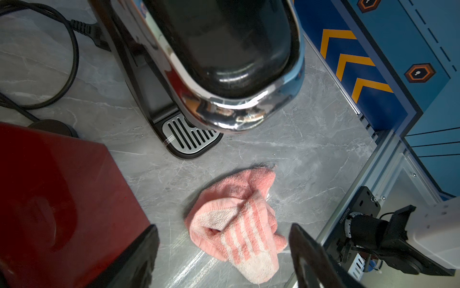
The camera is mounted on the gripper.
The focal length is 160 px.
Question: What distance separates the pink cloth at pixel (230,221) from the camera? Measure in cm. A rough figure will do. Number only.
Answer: 27

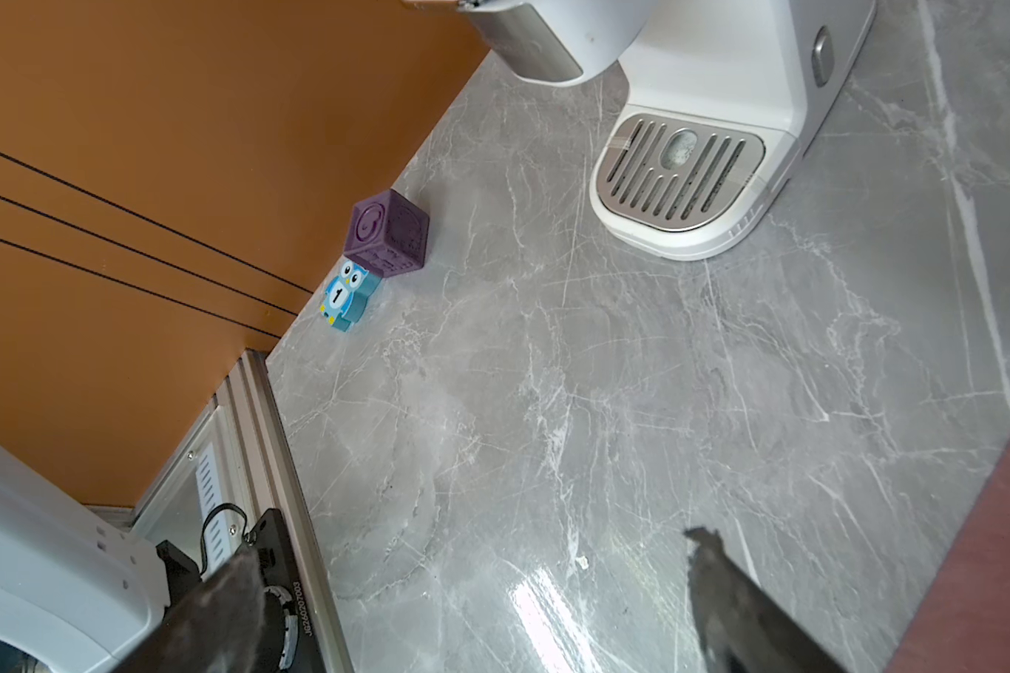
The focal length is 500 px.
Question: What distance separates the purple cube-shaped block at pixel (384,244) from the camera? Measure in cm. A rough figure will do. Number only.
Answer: 45

